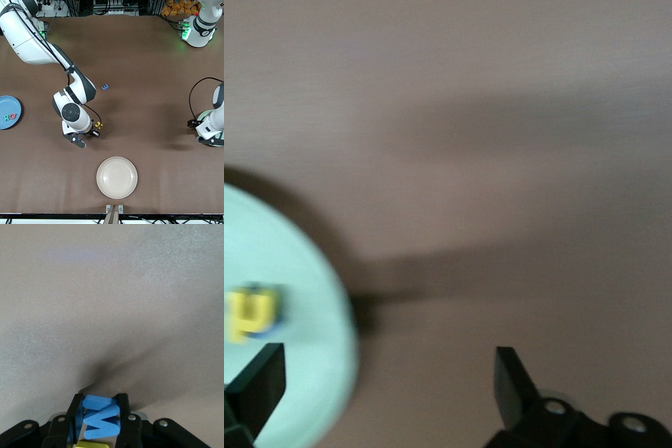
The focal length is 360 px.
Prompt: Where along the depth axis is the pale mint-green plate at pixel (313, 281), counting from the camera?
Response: Its depth is about 20.8 cm.

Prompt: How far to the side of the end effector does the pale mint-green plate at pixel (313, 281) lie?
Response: 4.8 cm left to line up with the pale mint-green plate at pixel (313, 281).

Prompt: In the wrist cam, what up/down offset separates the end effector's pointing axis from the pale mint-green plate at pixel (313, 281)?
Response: About 2.8 cm up.

